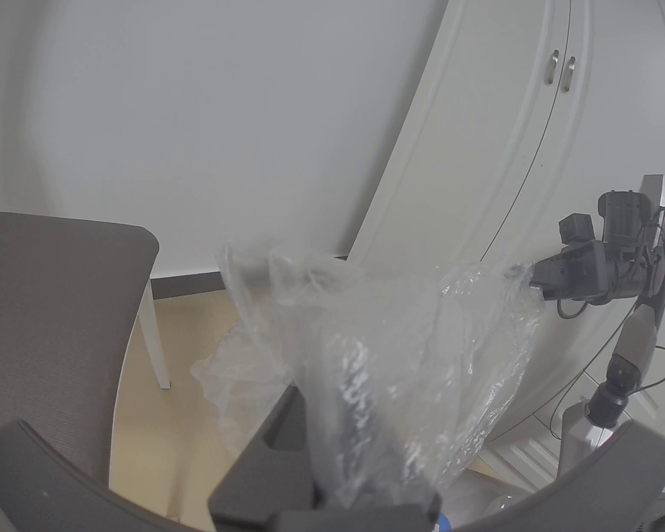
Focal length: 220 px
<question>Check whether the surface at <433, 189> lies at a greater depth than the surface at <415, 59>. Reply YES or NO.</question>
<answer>NO.</answer>
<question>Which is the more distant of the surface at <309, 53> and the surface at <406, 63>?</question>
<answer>The surface at <406, 63>.</answer>
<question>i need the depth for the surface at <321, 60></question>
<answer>Estimated at 20.6 inches.</answer>
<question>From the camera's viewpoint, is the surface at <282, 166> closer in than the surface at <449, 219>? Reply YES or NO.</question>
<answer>NO.</answer>
